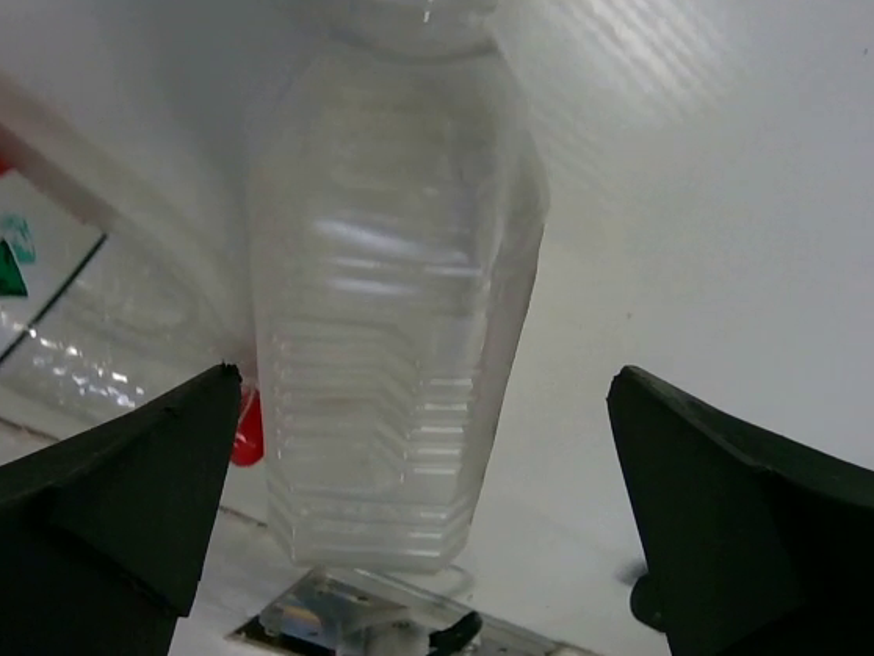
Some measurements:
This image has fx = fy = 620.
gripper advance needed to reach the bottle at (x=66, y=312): 4.8 centimeters
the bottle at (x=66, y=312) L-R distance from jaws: Left by 12.0 centimeters
